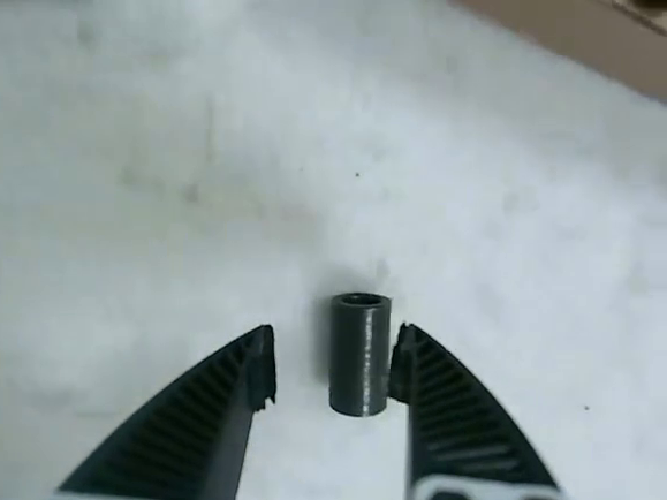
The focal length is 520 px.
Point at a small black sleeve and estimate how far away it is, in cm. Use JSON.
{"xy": [359, 356], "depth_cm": 15.0}
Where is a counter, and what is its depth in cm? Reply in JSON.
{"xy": [160, 174], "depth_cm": 15.9}
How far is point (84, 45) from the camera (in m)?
0.153
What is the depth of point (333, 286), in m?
0.164
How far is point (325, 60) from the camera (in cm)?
15.5
